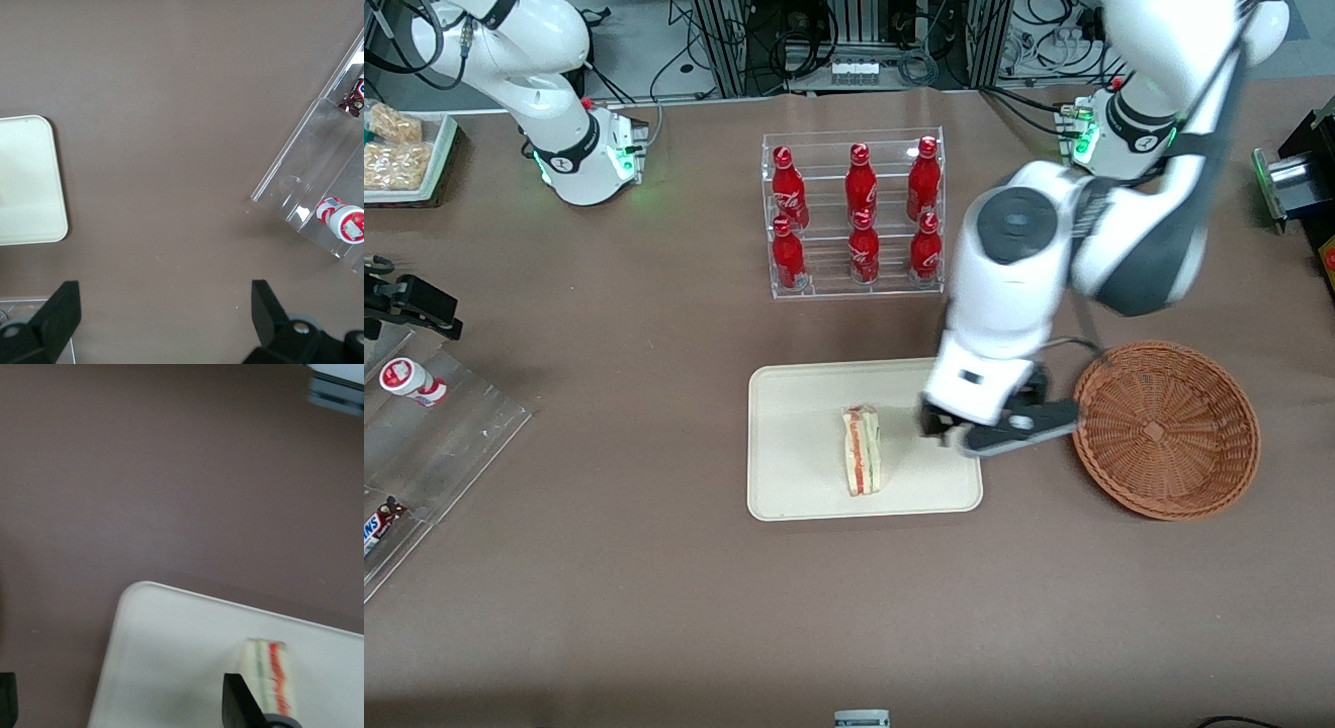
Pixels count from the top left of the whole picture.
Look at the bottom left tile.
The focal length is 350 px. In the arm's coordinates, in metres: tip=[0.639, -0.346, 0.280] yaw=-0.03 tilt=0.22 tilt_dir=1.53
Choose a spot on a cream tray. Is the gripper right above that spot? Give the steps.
Cream tray: pixel (165, 660)
Spot straight below the gripper: (138, 620)
Gap right in the picture ~ 0.033 m
Gap up in the picture ~ -0.050 m
Picture right, in the arm's axes = (cos(yaw), sin(yaw)) = (cos(-0.03), sin(-0.03)) = (1.000, -0.030)
Picture up, in the arm's axes = (-sin(yaw), cos(yaw)) = (0.030, 1.000)
Move = gap right * picture right + gap up * picture up = 0.033 * (1.000, -0.030) + (-0.050) * (0.030, 1.000) = (0.032, -0.051) m
New position = tip + move = (0.639, -0.346) + (0.032, -0.051) = (0.671, -0.397) m
Distance to move = sqrt(0.032**2 + (-0.051)**2) = 0.060 m
Lined up (within 0.02 m)? 0.060 >= 0.02, so no
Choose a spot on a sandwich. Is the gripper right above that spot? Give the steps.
Sandwich: pixel (268, 678)
Spot straight below the gripper: (138, 620)
Gap right in the picture ~ 0.118 m
Gap up in the picture ~ -0.040 m
Picture right, in the arm's axes = (cos(yaw), sin(yaw)) = (cos(-0.03), sin(-0.03)) = (1.000, -0.030)
Picture up, in the arm's axes = (-sin(yaw), cos(yaw)) = (0.030, 1.000)
Move = gap right * picture right + gap up * picture up = 0.118 * (1.000, -0.030) + (-0.040) * (0.030, 1.000) = (0.117, -0.044) m
New position = tip + move = (0.639, -0.346) + (0.117, -0.044) = (0.756, -0.390) m
Distance to move = sqrt(0.117**2 + (-0.044)**2) = 0.125 m
Lined up (within 0.02 m)? 0.125 >= 0.02, so no
